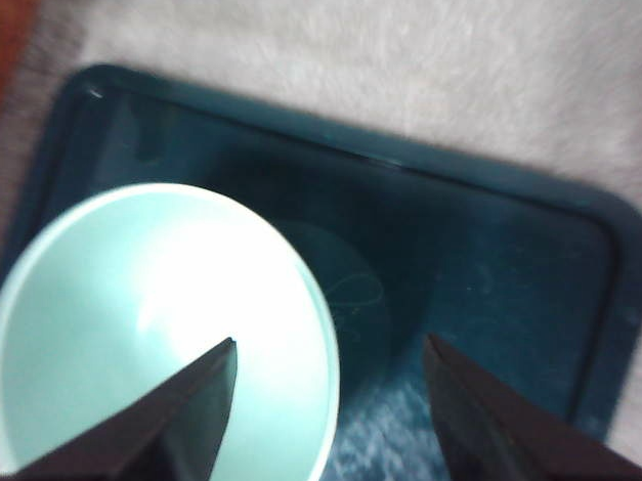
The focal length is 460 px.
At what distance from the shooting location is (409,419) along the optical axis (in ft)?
0.580

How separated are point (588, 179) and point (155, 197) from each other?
0.157 metres

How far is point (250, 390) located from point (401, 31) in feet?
0.526

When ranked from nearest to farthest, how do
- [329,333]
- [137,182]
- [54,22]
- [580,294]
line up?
[329,333], [580,294], [137,182], [54,22]

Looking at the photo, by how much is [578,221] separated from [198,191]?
0.136 metres

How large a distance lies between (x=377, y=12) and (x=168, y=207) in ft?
0.389

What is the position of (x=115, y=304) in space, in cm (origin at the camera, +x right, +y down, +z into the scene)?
(-8.2, 2.6, 18.6)

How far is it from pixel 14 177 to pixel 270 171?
13.6 cm

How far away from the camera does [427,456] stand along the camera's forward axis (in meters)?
0.174

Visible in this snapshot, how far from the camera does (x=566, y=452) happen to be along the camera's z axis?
0.229 feet

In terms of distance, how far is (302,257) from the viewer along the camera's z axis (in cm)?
19.3

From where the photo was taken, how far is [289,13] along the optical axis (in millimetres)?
205

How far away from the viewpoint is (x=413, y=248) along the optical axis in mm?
182

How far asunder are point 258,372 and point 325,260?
52mm

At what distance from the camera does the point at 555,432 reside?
7.5 centimetres

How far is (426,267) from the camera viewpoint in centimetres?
18.0

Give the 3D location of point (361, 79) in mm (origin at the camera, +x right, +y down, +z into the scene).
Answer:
(17, -68, 194)

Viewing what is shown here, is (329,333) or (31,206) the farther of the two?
(31,206)

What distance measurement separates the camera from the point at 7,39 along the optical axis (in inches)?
8.79

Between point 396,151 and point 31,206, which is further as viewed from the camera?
point 31,206

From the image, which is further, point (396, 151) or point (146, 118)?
point (146, 118)

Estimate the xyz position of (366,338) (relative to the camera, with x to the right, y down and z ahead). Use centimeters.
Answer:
(1.8, 3.9, 18.3)

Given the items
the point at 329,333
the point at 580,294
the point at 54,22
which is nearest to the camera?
the point at 329,333
